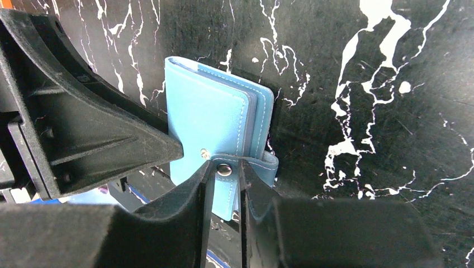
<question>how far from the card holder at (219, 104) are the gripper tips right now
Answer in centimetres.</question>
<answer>3.7 centimetres</answer>
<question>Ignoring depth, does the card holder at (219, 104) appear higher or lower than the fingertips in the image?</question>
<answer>higher</answer>
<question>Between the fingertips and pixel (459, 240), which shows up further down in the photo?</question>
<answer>pixel (459, 240)</answer>
